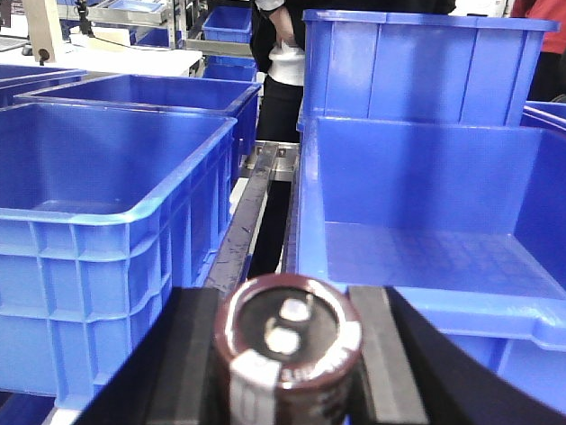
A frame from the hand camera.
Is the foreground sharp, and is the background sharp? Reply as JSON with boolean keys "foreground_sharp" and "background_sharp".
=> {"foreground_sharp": false, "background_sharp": true}
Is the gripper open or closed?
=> The gripper is closed around an object.
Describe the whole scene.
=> Several blue plastic containers stand on either side of a narrow gap, with metal framing visible between them. In the foreground, dark gripper fingers hold a shiny, dark reddish round object. People in dark and red clothing are partly visible at the top of the view.
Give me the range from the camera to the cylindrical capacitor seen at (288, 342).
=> 86 mm
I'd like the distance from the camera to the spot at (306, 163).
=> 413 mm
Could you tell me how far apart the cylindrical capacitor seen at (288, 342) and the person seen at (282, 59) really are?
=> 1057 mm
